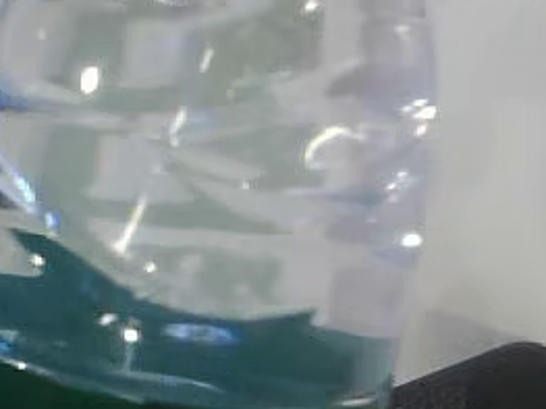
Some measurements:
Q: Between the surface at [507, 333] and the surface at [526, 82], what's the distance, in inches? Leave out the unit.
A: 4.6
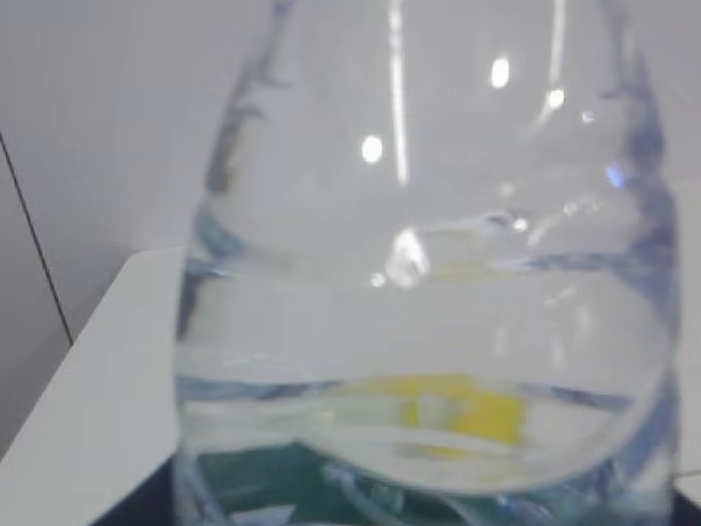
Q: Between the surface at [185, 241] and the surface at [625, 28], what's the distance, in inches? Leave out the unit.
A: 25.8
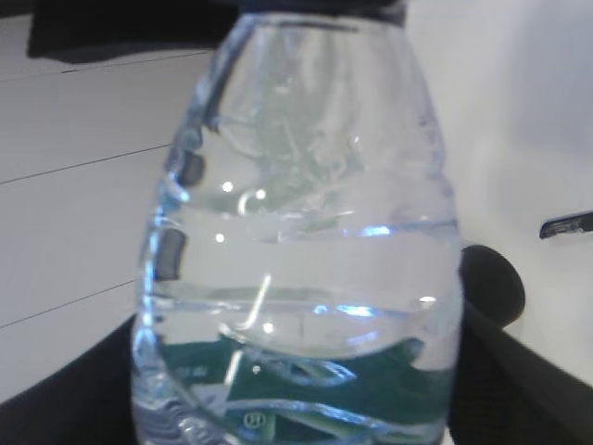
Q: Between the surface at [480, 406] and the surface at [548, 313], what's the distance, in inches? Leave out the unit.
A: 14.0
